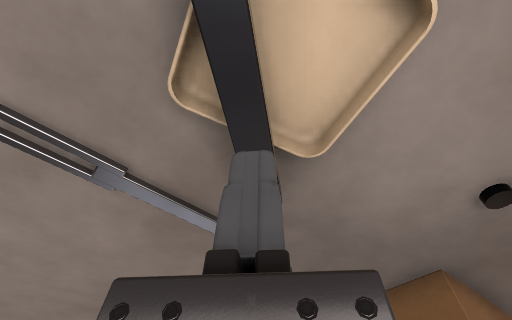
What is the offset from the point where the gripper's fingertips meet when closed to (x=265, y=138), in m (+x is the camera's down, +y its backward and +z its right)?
(-0.017, -0.052, 0.007)

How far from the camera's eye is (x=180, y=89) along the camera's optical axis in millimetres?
193

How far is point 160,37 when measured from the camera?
0.593 feet

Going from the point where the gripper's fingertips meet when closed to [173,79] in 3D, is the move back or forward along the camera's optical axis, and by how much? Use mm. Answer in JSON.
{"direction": "forward", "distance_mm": 49}

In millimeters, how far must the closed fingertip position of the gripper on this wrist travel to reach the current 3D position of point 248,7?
78

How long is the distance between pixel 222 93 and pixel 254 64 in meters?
0.027

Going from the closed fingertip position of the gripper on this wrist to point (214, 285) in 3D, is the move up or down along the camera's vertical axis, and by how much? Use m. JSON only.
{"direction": "down", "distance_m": 0.030}

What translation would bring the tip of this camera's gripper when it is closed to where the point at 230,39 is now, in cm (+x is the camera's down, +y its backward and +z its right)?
(-6.6, -1.1, -1.3)

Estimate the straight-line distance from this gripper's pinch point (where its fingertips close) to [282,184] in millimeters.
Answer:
144

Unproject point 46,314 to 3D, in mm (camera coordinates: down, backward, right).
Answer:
(295, -505, -401)

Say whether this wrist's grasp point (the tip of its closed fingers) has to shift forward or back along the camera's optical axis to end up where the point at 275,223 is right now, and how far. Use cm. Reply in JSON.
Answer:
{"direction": "back", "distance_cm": 4.0}

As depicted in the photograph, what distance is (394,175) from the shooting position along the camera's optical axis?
0.259 metres

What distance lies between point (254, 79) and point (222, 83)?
19mm

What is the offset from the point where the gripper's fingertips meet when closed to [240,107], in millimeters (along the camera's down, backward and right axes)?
(-35, -37, -9)

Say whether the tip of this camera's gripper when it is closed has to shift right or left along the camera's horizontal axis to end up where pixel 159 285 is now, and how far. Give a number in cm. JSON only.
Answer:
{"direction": "left", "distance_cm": 2.4}

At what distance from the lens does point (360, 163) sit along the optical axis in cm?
25.0

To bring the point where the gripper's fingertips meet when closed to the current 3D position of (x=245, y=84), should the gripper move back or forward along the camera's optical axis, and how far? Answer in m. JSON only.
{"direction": "forward", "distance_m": 0.027}

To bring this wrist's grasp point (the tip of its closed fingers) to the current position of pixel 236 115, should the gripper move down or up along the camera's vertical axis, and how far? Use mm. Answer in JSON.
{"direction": "up", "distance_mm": 31}

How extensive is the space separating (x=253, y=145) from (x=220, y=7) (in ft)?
0.286

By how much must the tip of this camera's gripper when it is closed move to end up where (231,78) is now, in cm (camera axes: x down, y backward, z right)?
(-5.0, -2.5, -1.4)
